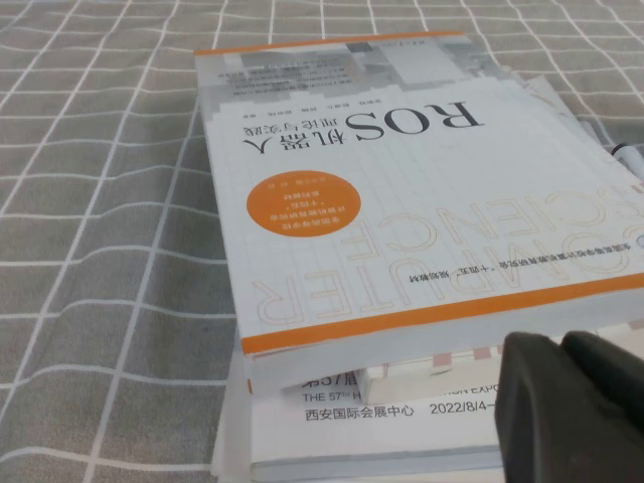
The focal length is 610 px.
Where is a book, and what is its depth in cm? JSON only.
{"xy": [413, 211], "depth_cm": 26.7}
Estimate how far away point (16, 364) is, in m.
0.270
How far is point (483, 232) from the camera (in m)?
0.255
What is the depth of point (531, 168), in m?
0.293
